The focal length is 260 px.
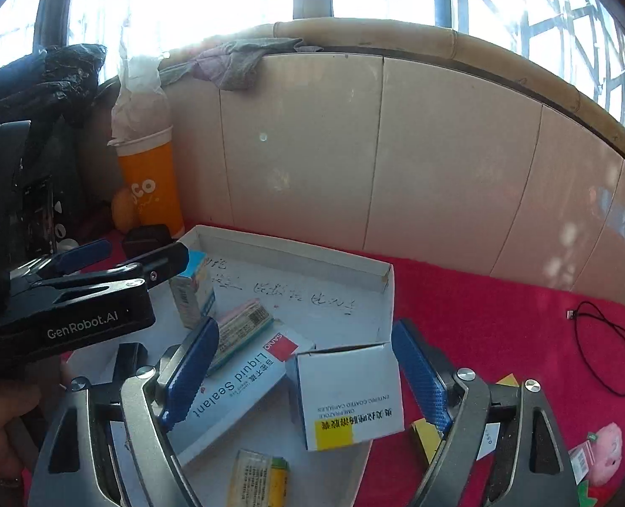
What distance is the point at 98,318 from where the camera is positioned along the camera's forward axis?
0.269 feet

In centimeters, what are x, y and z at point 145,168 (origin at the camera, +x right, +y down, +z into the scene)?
(-20.9, -10.8, 26.4)

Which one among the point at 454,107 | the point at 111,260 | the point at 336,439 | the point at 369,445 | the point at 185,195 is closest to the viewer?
the point at 336,439

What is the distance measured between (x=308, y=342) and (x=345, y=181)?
0.634ft

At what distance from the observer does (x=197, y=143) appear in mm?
318

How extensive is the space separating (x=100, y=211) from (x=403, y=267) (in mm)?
560

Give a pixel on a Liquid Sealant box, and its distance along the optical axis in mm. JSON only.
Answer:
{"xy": [236, 384], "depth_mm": 167}

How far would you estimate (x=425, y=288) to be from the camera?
297mm

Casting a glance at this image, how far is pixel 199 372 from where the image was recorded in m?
0.086

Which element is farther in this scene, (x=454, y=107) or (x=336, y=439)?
(x=454, y=107)

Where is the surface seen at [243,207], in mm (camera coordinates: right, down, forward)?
(-100, -67, 363)

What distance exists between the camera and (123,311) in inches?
3.49

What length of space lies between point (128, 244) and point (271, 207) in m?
0.208

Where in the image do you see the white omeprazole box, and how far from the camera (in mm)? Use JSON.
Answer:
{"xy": [350, 395], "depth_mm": 118}

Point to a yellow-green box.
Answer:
(257,489)

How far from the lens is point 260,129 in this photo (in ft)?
0.951

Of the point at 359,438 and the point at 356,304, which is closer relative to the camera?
the point at 359,438

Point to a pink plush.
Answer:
[607,447]

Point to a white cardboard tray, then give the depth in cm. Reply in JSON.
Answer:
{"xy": [291, 248], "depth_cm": 29.7}

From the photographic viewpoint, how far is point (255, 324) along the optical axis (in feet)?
0.648

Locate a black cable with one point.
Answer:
(602, 346)

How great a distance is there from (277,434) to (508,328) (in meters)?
0.278

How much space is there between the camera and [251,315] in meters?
0.199
